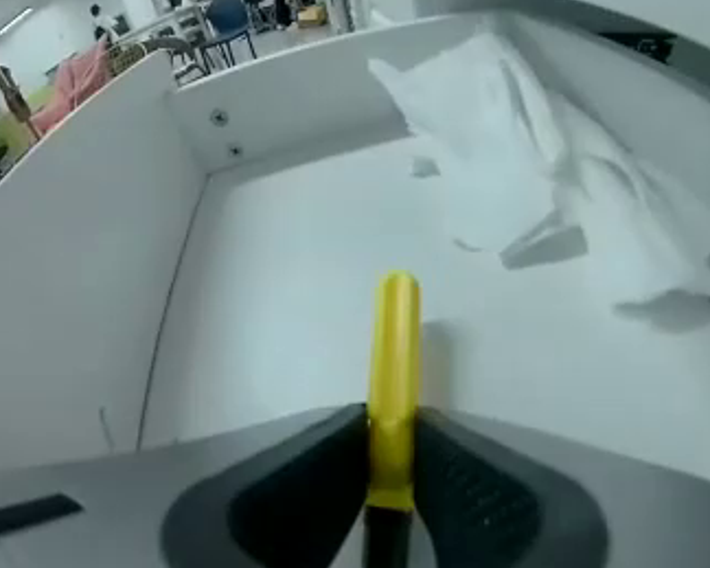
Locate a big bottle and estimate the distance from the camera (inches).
I can't tell, because I don't see any big bottle.

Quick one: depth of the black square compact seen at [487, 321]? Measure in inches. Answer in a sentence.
I can't answer that: there isn't a black square compact in the photo.

At which pixel can you see the crumpled white cloth, and how far away, in inches?
[555, 183], 5.7 inches

Find the distance between the spot at [649, 356] and the open white drawer seen at [264, 240]. Measure in inches. Answer in a sentence.
From the spot at [649, 356] to the open white drawer seen at [264, 240] it is 8.8 inches.

